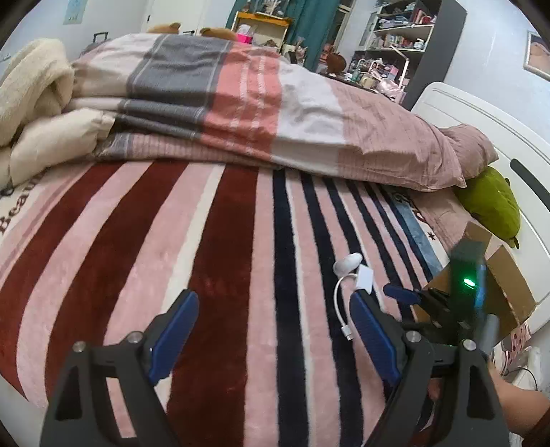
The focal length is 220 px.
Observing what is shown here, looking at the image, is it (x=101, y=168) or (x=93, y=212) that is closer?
(x=93, y=212)

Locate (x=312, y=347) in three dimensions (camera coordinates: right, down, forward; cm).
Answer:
(4.3, 14.1, 22.2)

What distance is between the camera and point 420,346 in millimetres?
63

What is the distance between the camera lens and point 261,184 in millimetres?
440

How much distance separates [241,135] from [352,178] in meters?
0.283

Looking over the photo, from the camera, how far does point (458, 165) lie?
46.5 cm

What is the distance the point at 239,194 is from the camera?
0.394 meters

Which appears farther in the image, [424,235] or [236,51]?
[424,235]

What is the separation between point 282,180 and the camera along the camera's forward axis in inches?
18.96

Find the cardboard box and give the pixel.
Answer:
(509, 276)

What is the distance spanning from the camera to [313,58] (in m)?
2.081

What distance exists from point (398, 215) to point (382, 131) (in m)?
0.233

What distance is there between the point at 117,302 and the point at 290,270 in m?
0.226

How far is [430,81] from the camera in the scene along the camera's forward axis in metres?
1.008

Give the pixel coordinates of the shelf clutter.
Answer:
[394,42]

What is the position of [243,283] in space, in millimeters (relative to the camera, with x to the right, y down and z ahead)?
(-38, 73, 260)

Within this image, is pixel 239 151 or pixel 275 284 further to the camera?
pixel 239 151

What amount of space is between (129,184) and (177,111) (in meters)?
0.175

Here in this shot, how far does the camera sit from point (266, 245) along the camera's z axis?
32.0 cm
